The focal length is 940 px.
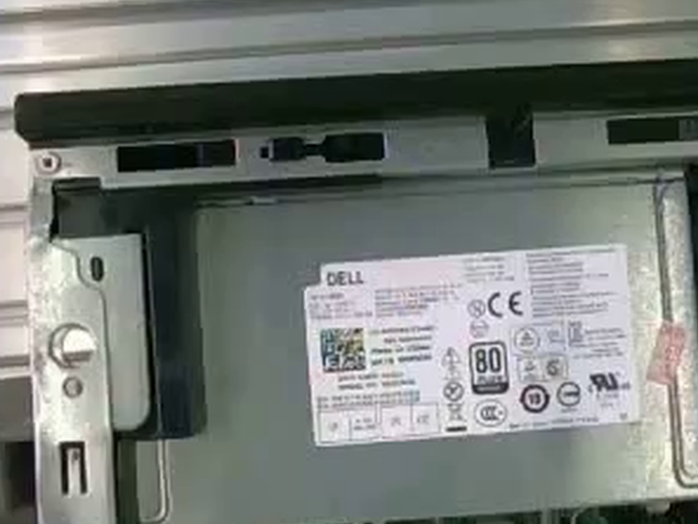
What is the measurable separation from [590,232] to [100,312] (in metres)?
0.116

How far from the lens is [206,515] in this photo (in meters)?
0.213

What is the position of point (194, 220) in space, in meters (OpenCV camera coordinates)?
(-0.036, -0.009, 0.219)

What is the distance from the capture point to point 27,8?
38.7 cm

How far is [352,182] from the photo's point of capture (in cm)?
21.9

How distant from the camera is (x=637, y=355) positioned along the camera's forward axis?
224 mm

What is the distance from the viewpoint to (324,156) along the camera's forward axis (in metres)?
0.215

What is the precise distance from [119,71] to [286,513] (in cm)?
23.4

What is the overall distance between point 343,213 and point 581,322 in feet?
0.203

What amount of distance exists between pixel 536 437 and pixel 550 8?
0.238 m

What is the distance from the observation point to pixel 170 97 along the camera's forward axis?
0.212 meters

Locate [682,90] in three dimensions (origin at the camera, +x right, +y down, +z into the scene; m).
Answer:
(0.076, -0.039, 0.221)

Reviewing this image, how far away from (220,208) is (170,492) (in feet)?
0.220

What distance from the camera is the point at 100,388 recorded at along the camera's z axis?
0.201 metres

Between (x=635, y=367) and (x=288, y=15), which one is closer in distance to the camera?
(x=635, y=367)

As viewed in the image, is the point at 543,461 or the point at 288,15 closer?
the point at 543,461

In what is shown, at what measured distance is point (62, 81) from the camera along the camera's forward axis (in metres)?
0.385

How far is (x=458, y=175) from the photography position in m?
0.220

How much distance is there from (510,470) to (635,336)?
4.4 cm

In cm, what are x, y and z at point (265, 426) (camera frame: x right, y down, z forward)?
(-2.0, 3.8, 21.6)

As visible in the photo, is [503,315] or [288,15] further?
[288,15]
